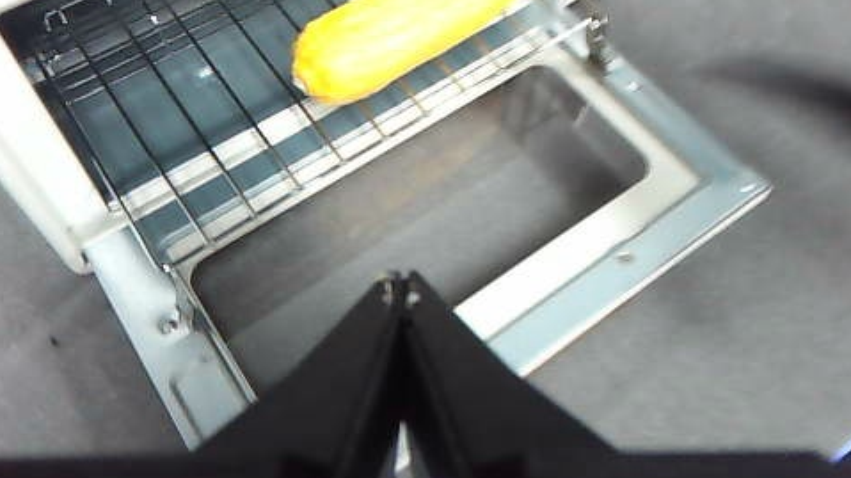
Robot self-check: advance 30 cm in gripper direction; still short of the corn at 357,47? no
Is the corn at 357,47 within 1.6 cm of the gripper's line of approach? no
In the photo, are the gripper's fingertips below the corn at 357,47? yes
